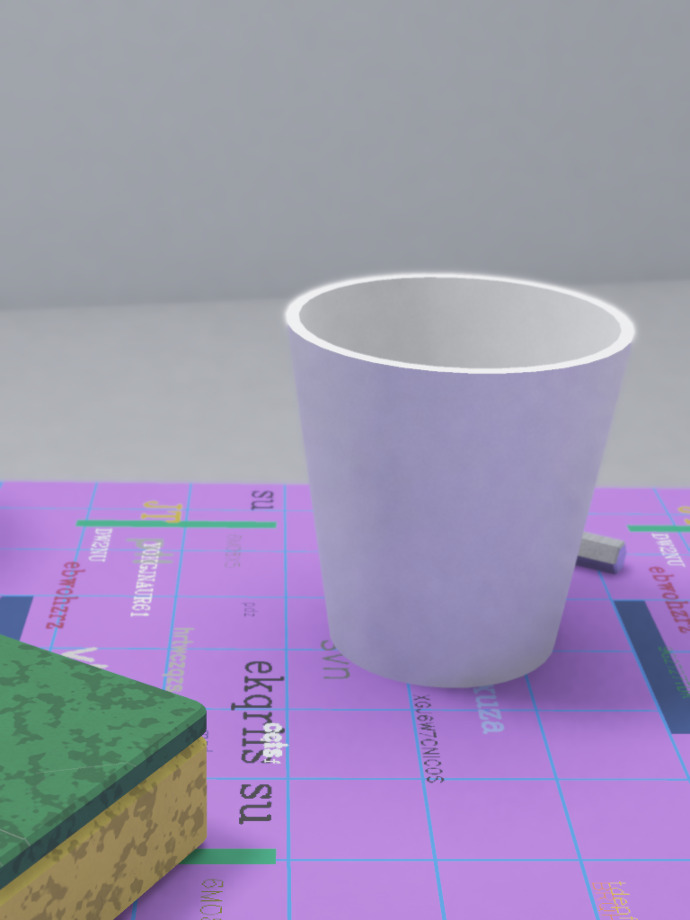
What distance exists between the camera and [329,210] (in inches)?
121.25

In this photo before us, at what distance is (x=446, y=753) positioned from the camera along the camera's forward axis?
1.126ft

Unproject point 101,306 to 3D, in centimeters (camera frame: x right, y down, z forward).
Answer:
(-46.3, -29.2, 303.0)

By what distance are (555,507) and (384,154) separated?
2.780 m

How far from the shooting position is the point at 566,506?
1.170 ft

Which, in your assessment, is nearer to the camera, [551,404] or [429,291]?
[551,404]

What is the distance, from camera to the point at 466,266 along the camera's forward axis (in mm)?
3196

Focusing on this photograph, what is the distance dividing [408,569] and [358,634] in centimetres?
2.7

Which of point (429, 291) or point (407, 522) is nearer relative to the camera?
point (407, 522)

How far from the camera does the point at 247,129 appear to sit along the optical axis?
298.1cm

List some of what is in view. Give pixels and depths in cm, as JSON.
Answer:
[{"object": "cup", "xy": [452, 464], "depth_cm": 34.0}]

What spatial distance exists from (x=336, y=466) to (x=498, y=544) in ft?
0.131

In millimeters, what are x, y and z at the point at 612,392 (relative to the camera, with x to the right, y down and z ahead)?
(59, -15, 352)

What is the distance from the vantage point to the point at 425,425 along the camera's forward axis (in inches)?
13.24

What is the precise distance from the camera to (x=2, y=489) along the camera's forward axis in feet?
1.552

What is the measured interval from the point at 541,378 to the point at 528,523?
0.119 feet

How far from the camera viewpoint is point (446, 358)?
0.405 meters

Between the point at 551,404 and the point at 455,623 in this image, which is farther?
the point at 455,623
